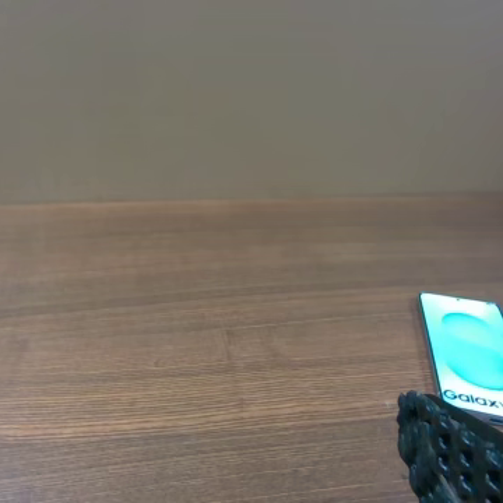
Distance the end effector must still advance to draw even with the phone at (485, 382)?

Roughly 0.185 m

how much do we shift the wrist sideways to center the fingers on the phone at (485, 382)

Right: 0.211 m

